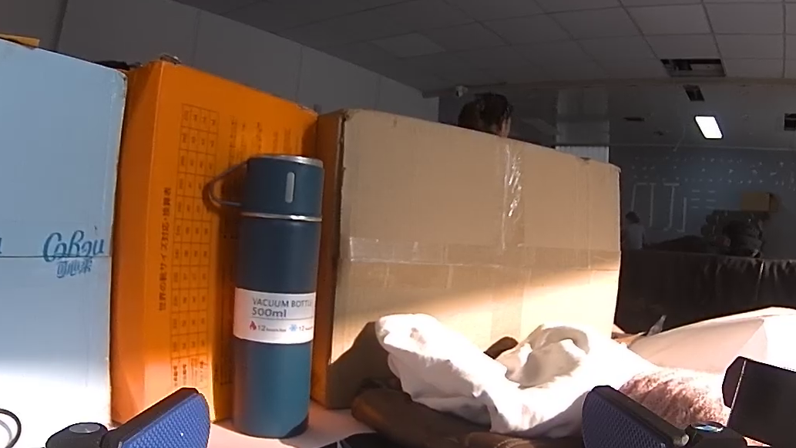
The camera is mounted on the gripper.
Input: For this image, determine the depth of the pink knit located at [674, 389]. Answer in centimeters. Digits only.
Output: 30.6
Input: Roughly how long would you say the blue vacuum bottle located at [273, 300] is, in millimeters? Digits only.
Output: 220
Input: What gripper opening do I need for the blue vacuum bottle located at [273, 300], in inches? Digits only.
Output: 2.5
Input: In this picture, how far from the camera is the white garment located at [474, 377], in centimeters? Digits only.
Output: 36.8
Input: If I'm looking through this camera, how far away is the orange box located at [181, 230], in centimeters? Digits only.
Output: 42.0
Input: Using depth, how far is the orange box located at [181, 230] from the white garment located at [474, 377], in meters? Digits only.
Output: 0.243
